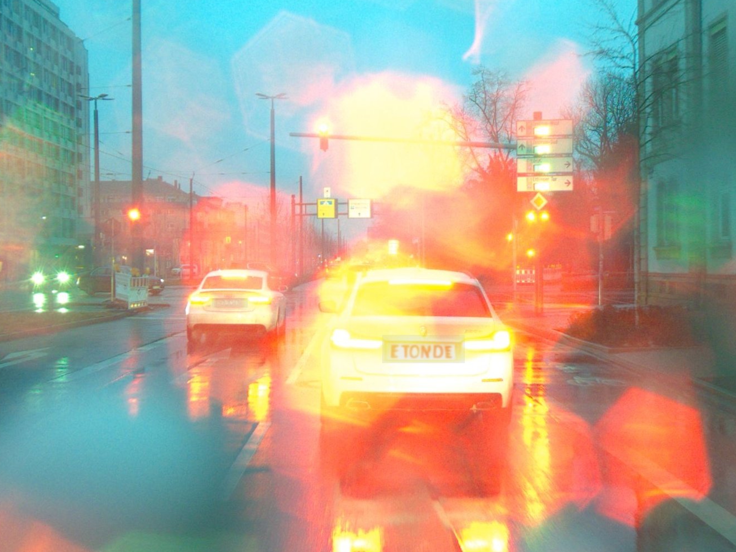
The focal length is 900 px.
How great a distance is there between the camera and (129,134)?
100 feet

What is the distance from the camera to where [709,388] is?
1124 cm

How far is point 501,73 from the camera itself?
2831 cm

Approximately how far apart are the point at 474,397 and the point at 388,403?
0.73 metres

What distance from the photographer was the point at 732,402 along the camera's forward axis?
33.7 ft

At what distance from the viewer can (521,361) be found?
766cm

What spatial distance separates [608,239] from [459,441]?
21909 millimetres

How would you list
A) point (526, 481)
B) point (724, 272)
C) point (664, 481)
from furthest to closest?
point (724, 272), point (526, 481), point (664, 481)

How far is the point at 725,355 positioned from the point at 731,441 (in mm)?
6591

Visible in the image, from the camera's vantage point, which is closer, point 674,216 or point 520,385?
point 520,385

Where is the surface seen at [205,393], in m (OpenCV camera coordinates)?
(-3.12, 2.15, 17.34)

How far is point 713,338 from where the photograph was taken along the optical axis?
53.1 feet

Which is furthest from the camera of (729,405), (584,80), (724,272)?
(584,80)

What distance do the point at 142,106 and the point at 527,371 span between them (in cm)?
2545

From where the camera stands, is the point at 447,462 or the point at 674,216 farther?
the point at 674,216

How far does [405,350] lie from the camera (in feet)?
24.8

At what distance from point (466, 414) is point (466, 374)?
33 cm

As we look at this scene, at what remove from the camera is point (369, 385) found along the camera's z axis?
7.51 m

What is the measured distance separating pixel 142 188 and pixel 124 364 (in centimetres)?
1735

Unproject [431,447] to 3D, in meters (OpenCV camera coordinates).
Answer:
(0.53, 1.38, 7.52)

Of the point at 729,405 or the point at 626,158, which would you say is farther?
the point at 626,158

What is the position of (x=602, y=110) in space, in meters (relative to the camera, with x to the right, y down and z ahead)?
(7.35, -4.94, 27.86)

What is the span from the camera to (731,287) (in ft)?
78.0
